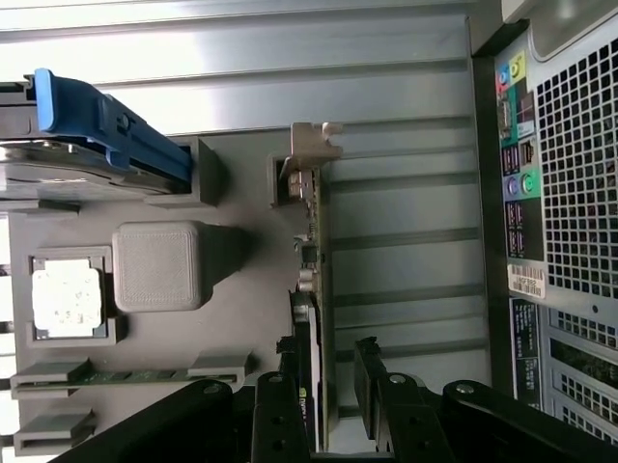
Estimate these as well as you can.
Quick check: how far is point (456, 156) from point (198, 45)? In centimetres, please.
19.5 centimeters
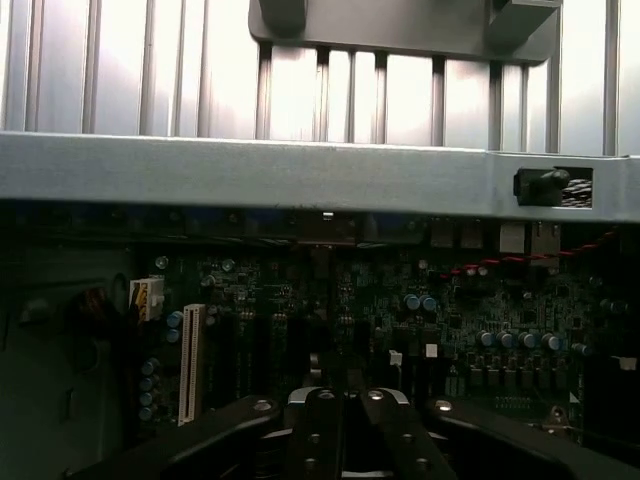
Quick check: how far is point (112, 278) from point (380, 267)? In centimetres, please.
15.6 centimeters
